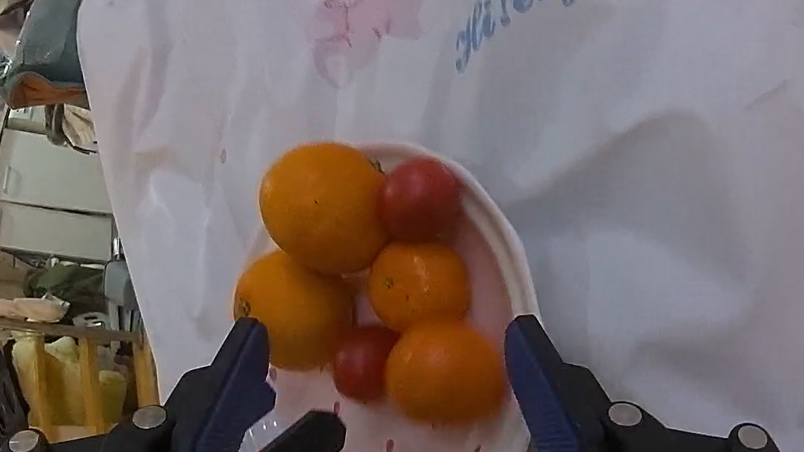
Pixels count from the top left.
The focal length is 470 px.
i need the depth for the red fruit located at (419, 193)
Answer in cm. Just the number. 17.2
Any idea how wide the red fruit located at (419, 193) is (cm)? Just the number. 3.2
